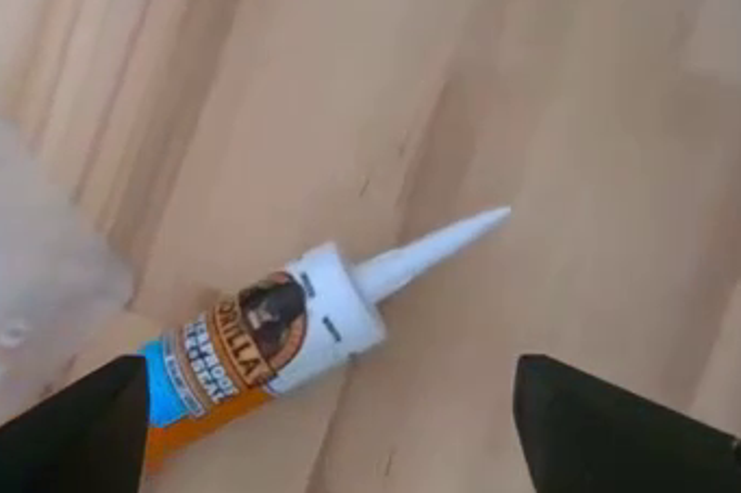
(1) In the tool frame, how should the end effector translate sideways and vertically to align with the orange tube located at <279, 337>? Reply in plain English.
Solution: The alignment correction needed for the orange tube located at <279, 337> in the gripper's own frame is 0.8 cm to the left and 6.9 cm down.
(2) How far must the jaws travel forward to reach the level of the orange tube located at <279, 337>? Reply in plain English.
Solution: In the gripper's forward direction, the gap from the tips to the orange tube located at <279, 337> measures 16.5 cm.
